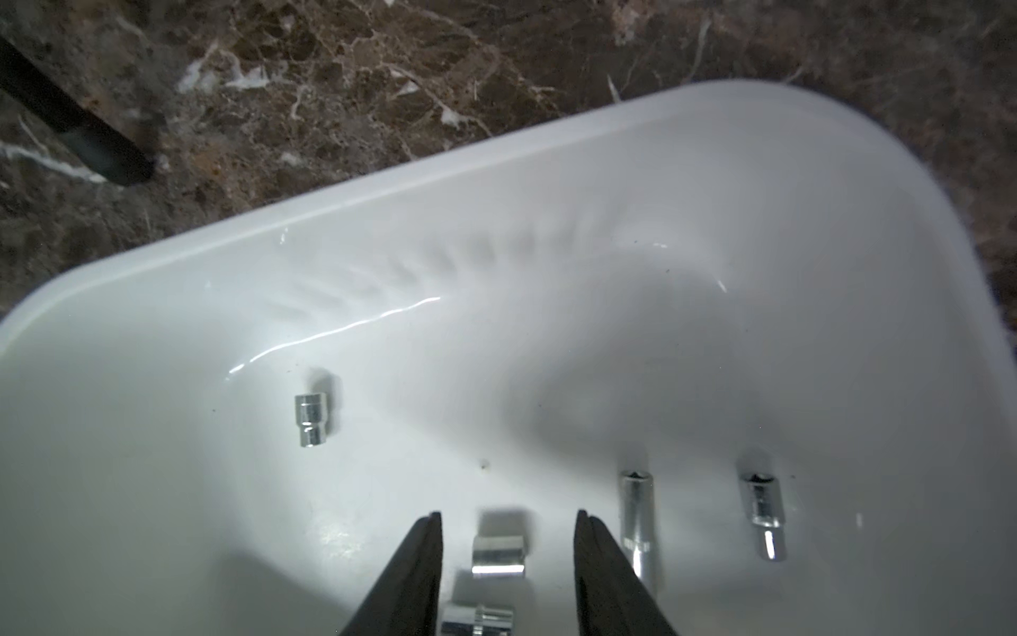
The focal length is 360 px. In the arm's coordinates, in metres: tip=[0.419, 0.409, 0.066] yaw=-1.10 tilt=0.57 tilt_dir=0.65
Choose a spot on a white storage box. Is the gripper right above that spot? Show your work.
White storage box: pixel (494, 220)
Spot straight below the gripper: (517, 479)
Error right in the image ~ -0.005 m
Error up in the image ~ 0.081 m
Image right, in the arm's axes = (cos(yaw), sin(yaw)) = (cos(-1.10), sin(-1.10)) = (0.454, -0.891)
Image up, in the arm's axes = (-sin(yaw), cos(yaw)) = (0.891, 0.454)
Move = error right * image right + error up * image up = -0.005 * (0.454, -0.891) + 0.081 * (0.891, 0.454) = (0.070, 0.041) m
New position = tip + move = (0.419, 0.409) + (0.070, 0.041) = (0.489, 0.450) m
Length of the move = sqrt(0.070**2 + 0.041**2) = 0.081 m
Lined up (within 0.02 m)? 0.081 >= 0.02, so no
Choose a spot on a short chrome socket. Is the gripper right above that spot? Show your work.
Short chrome socket: pixel (498, 556)
Spot straight below the gripper: (517, 479)
Error right in the image ~ -0.007 m
Error up in the image ~ -0.028 m
Image right, in the arm's axes = (cos(yaw), sin(yaw)) = (cos(-1.10), sin(-1.10)) = (0.454, -0.891)
Image up, in the arm's axes = (-sin(yaw), cos(yaw)) = (0.891, 0.454)
Move = error right * image right + error up * image up = -0.007 * (0.454, -0.891) + (-0.028) * (0.891, 0.454) = (-0.028, -0.006) m
New position = tip + move = (0.419, 0.409) + (-0.028, -0.006) = (0.391, 0.403) m
Length of the move = sqrt((-0.028)**2 + (-0.006)**2) = 0.029 m
Lined up (within 0.02 m)? 0.029 >= 0.02, so no
